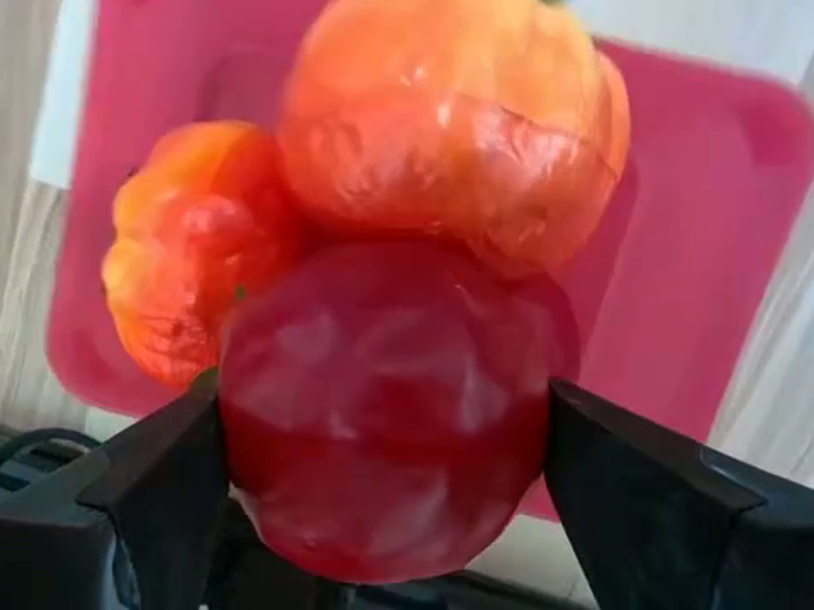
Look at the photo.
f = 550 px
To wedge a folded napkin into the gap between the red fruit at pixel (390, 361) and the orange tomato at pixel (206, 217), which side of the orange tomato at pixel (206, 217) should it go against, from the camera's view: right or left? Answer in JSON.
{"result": "right"}
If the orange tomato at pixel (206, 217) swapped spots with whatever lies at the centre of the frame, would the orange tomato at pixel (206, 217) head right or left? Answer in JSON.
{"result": "right"}
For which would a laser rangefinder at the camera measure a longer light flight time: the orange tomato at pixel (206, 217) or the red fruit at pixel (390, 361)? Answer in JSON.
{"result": "the orange tomato"}
